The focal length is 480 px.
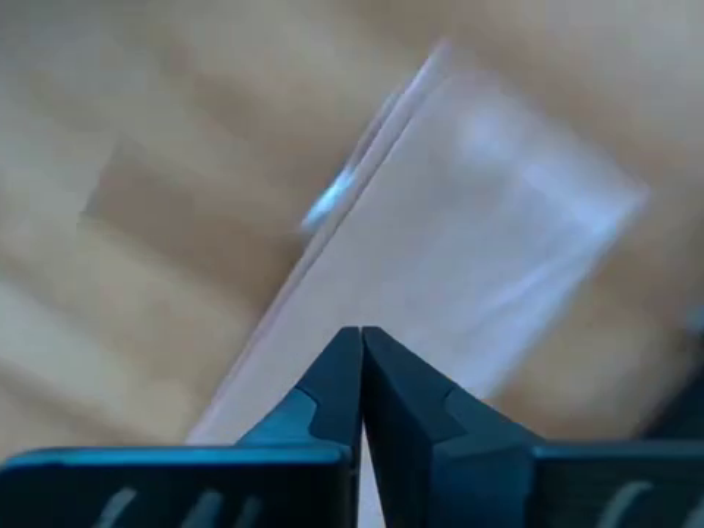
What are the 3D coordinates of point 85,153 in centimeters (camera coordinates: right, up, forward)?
(-12.5, 5.2, 21.5)

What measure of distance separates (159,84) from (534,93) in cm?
17.8

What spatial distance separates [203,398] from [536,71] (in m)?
0.235

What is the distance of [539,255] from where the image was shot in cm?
24.7

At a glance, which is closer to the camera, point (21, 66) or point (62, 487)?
point (62, 487)

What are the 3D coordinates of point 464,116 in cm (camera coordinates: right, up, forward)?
(5.3, 7.0, 23.2)

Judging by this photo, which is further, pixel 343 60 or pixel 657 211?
pixel 657 211

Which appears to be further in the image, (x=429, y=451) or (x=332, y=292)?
(x=332, y=292)

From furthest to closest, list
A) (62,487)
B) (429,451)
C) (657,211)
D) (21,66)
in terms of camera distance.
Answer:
(657,211)
(21,66)
(429,451)
(62,487)

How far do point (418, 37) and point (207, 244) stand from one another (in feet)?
0.460

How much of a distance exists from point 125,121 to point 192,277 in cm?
8.0

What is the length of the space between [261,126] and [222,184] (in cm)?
3.3

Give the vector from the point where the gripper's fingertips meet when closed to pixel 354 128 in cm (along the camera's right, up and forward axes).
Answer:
(-0.3, 8.3, 11.9)

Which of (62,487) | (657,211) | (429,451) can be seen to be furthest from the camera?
(657,211)

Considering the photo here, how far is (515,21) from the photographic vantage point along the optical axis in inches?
9.09

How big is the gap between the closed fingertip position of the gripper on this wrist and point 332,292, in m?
0.129

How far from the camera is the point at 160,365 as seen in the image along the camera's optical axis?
241 mm

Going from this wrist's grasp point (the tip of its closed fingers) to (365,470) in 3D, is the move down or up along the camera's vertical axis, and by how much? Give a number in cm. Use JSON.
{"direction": "down", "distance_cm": 9.6}

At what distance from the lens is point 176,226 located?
22.8 centimetres

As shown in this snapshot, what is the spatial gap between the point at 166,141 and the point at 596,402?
26.9 cm

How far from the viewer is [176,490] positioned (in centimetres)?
3.5

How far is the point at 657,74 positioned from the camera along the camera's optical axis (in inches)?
9.73

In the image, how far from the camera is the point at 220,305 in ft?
0.783

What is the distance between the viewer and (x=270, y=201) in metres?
0.230

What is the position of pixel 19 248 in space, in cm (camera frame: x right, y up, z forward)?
(-16.2, 0.8, 22.0)

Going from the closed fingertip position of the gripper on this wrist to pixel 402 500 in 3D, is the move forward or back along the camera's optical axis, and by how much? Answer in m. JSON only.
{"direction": "back", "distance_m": 0.035}

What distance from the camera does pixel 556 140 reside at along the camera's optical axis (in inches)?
9.50
